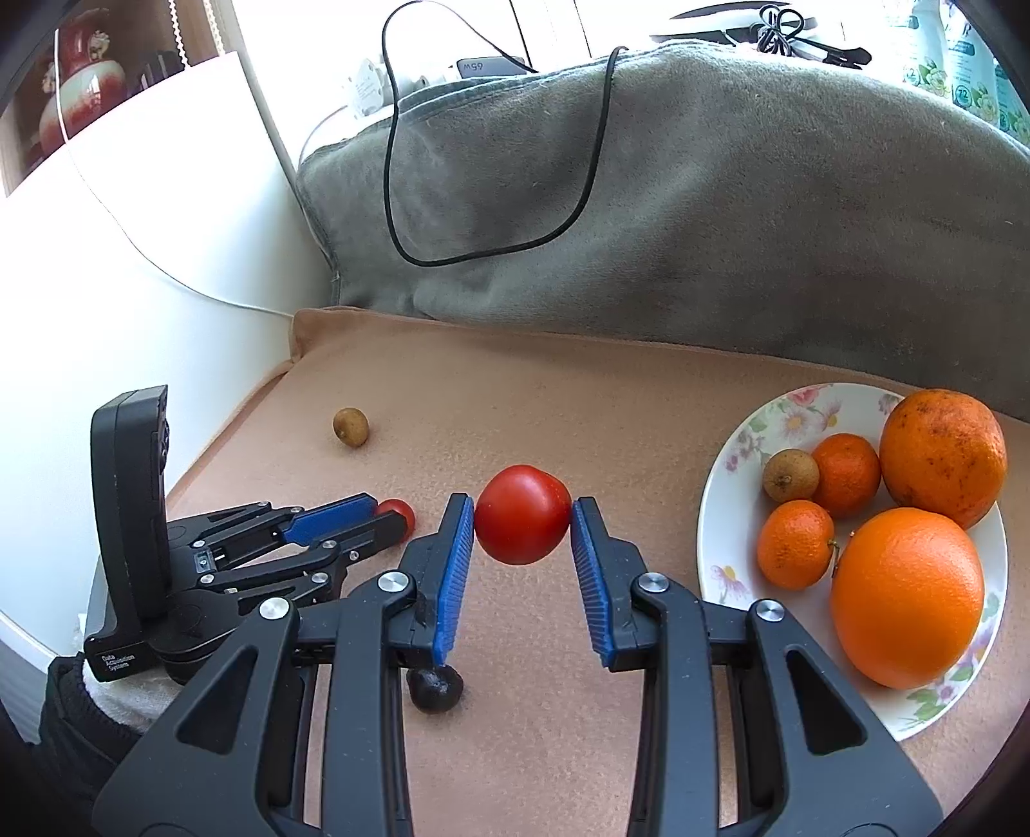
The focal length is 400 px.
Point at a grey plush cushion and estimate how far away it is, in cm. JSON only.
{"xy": [788, 207], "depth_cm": 13.5}
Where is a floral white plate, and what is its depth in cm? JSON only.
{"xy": [803, 416], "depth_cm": 16.4}
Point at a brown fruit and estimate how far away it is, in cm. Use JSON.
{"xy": [792, 472], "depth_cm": 13.5}
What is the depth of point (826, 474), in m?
0.133
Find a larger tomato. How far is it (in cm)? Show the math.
Location: (523, 507)
Edges: (480, 495), (563, 537)
Size in pixels = √((563 - 480)² + (537 - 495)²) = 93 px
Real size ≈ 2.9 cm
Depth = focal length · real size / size in pixels = 400 · 2.9 / 93 = 12.5 cm
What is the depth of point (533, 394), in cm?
26.2
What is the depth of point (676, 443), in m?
0.203
